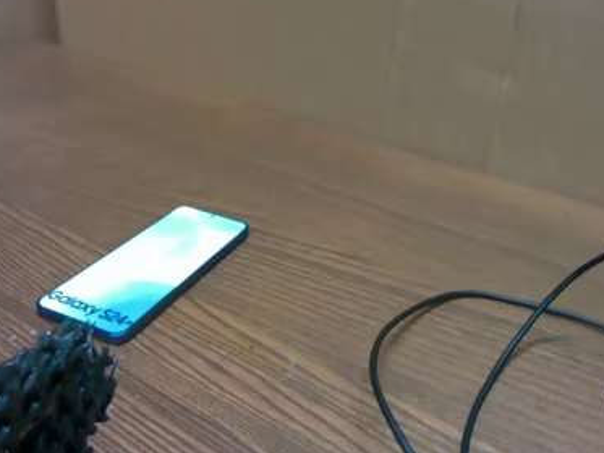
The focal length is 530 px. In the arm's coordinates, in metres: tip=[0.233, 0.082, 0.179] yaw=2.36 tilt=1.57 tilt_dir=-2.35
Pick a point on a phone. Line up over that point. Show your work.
Phone: pixel (117, 295)
Going straight down, the gripper lands: below the image
Error right in the image ~ -0.162 m
Error up in the image ~ 0.227 m
Image right, in the arm's axes = (cos(yaw), sin(yaw)) = (cos(2.36), sin(2.36)) = (-0.710, 0.704)
Image up, in the arm's axes = (-sin(yaw), cos(yaw)) = (-0.704, -0.710)
Move = error right * image right + error up * image up = -0.162 * (-0.710, 0.704) + 0.227 * (-0.704, -0.710) = (-0.045, -0.275) m
Goal = tip + move = (0.233, 0.082) + (-0.045, -0.275) = (0.188, -0.193) m
Distance to move = sqrt((-0.045)**2 + (-0.275)**2) = 0.279 m
Lined up to begin with (within 0.02 m)? 0.279 >= 0.02, so no
